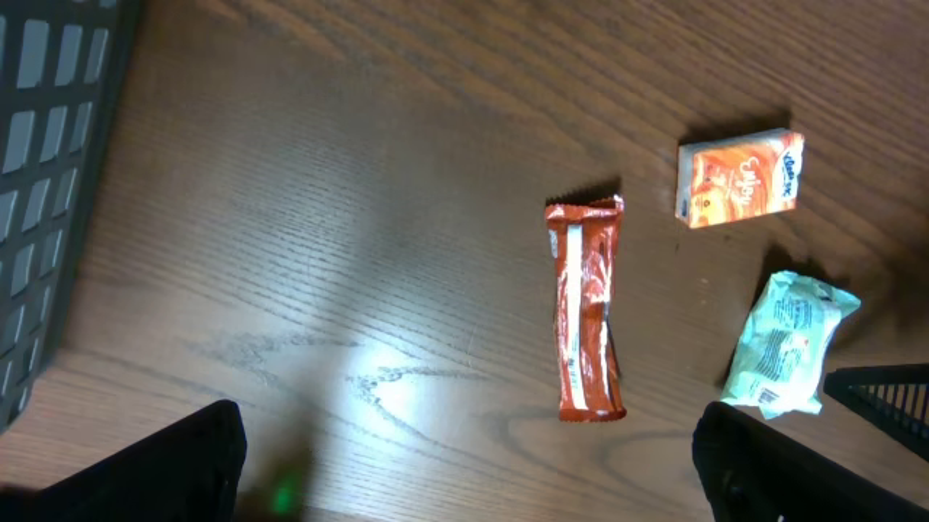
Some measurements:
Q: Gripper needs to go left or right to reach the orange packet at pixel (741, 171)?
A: right
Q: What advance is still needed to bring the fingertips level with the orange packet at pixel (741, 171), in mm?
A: 221 millimeters
